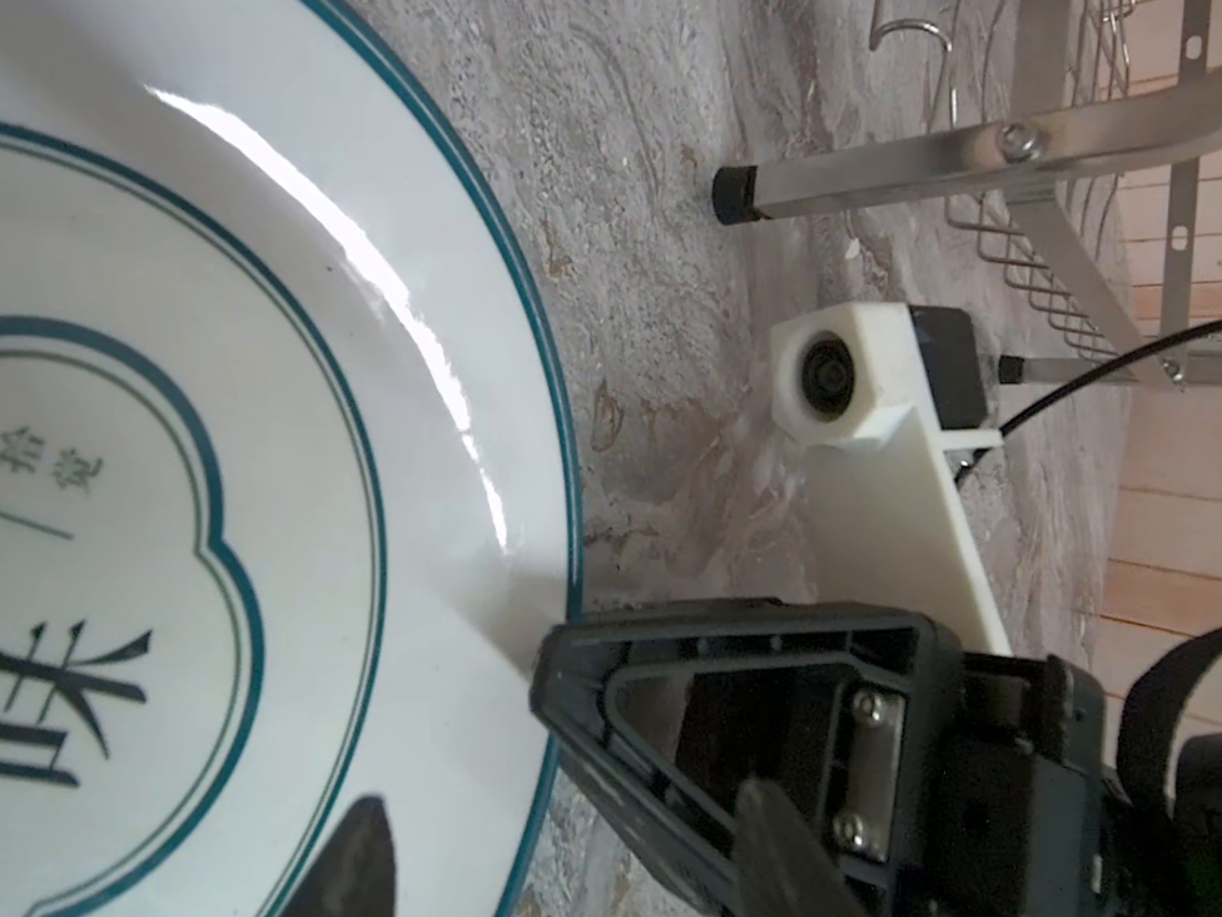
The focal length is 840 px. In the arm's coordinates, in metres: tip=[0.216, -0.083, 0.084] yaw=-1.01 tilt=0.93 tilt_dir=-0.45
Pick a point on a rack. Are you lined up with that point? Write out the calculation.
Rack: at (1028, 148)
Going straight down, the gripper lands at: (265, 670)
Gap right in the image ≈ 0.138 m
Gap up in the image ≈ 0.089 m
Image right, in the arm's axes = (cos(yaw), sin(yaw)) = (cos(-1.01), sin(-1.01)) = (0.532, -0.847)
Image up, in the arm's axes = (-sin(yaw), cos(yaw)) = (0.847, 0.532)
Move = gap right * image right + gap up * image up = 0.138 * (0.532, -0.847) + 0.089 * (0.847, 0.532) = (0.149, -0.070) m
New position = tip + move = (0.216, -0.083) + (0.149, -0.070) = (0.365, -0.153) m
Distance to move = sqrt(0.149^2 + (-0.070)^2) = 0.165 m
Lined up (within 0.02 m)? 0.165 >= 0.02, so no
